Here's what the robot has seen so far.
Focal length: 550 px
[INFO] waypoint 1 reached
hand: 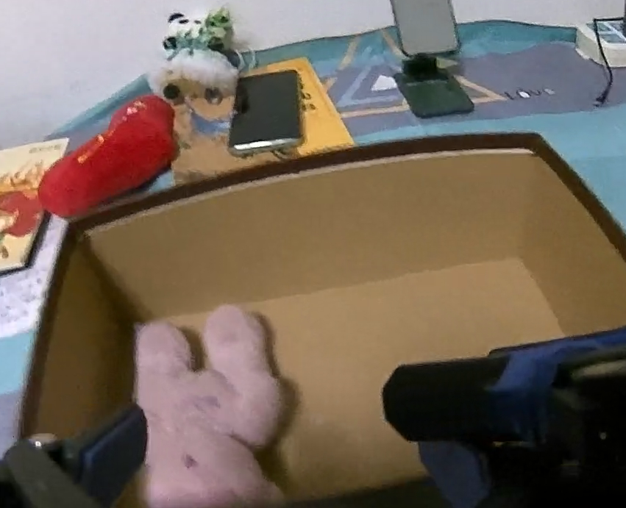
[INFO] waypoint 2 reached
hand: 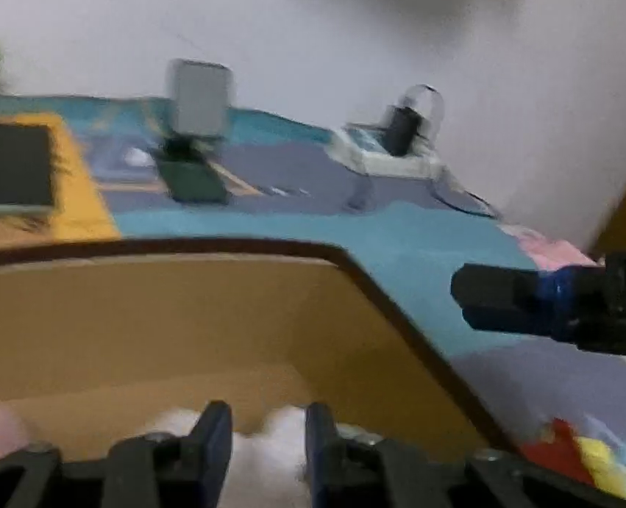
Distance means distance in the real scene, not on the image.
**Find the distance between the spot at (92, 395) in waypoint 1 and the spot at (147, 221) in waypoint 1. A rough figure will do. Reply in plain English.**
Around 12 cm.

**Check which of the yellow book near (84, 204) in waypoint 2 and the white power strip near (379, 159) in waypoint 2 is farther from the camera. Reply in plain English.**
I think the white power strip.

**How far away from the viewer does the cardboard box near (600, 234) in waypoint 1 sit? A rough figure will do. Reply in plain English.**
Depth: 28 cm.

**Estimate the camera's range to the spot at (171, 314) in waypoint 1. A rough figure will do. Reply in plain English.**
The depth is 39 cm.

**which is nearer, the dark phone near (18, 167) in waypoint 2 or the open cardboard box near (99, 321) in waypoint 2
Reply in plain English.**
the open cardboard box

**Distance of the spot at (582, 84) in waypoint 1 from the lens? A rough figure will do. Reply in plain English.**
Maybe 60 cm.

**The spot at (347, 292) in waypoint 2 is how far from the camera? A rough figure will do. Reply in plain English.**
Its depth is about 36 cm.

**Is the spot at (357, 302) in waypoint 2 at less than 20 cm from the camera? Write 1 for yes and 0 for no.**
0

